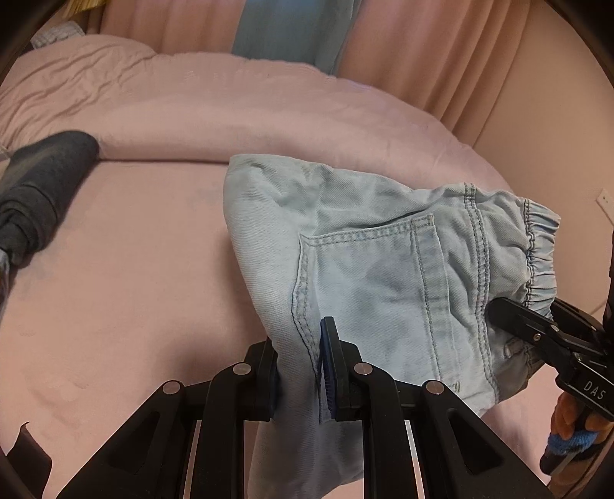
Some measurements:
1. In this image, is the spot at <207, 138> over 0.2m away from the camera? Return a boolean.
true
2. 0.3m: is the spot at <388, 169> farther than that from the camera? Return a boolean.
true
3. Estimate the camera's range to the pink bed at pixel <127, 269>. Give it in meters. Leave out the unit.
0.184
